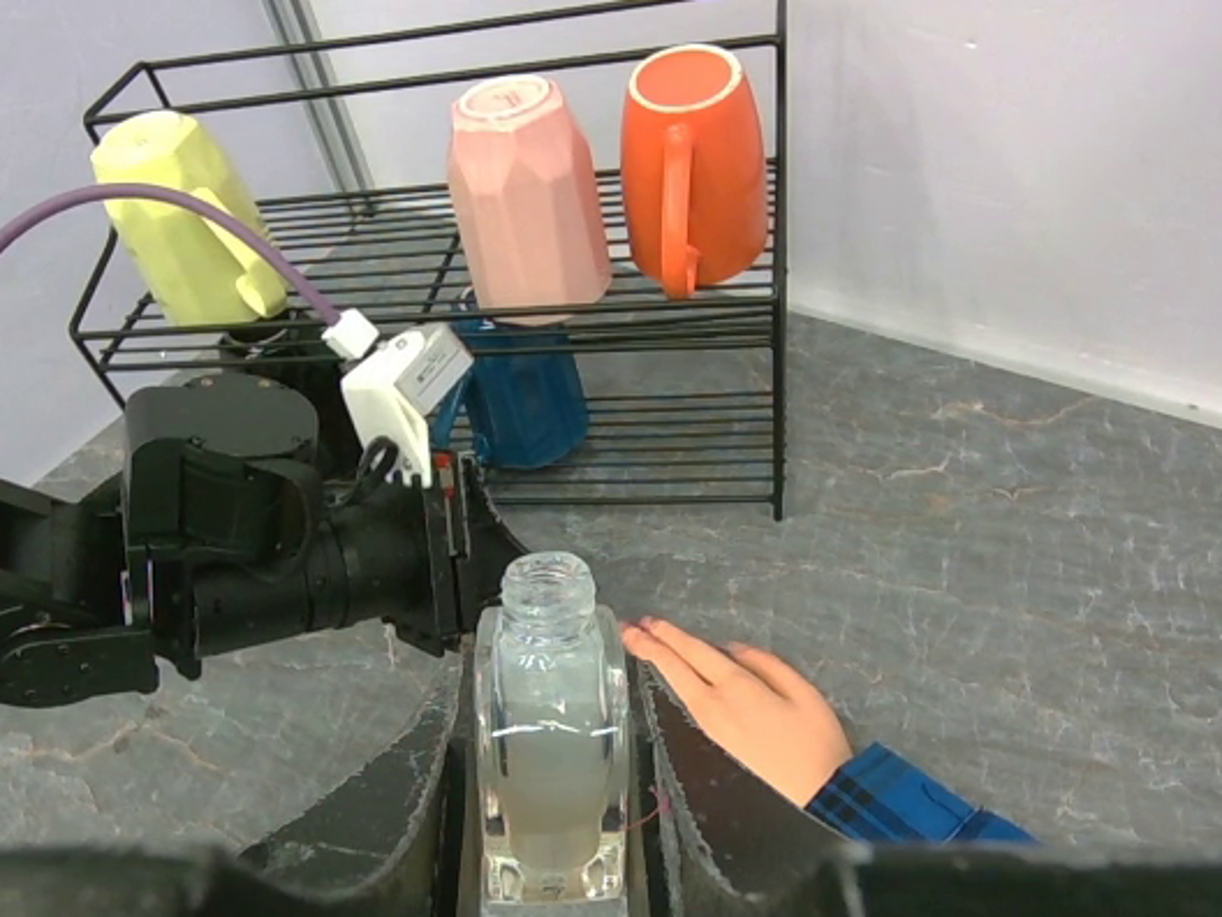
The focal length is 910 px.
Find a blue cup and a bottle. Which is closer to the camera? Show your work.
Blue cup: pixel (521, 397), depth ≈ 58.9 cm
Bottle: pixel (547, 656), depth ≈ 12.2 cm
Comparison: 12.2 < 58.9
Closer to the camera: bottle
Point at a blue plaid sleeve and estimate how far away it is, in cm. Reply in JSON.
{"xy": [878, 797], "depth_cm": 40.4}
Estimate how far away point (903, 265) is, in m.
0.655
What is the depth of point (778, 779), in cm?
42.8
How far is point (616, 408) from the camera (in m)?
0.671
